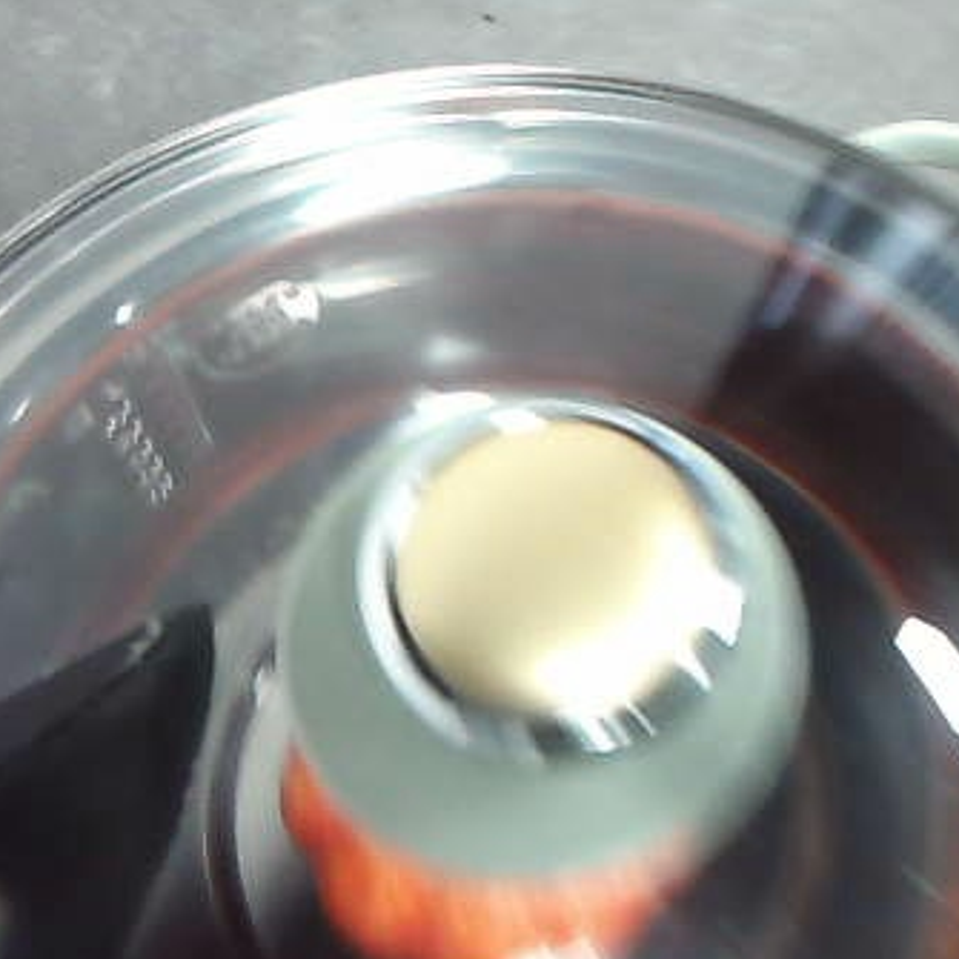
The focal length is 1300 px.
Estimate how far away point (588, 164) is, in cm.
25.7
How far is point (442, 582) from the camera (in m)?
0.158
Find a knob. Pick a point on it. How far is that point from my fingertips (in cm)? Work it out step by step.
Where the fingertips would meet: pixel (647, 639), depth ≈ 13.3 cm
Knob: pixel (556, 579), depth ≈ 16.0 cm
Ahead = object depth − fingertip depth = 16.0 − 13.3 = 2.7 cm
Right of the fingertips ≈ -1.1 cm
Down from the fingertips ≈ -0.2 cm
Distance = √(ahead² + right² + down²) = √(2.7² + (-1.1)² + (-0.2)²) = 2.9 cm
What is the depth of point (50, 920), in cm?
10.2
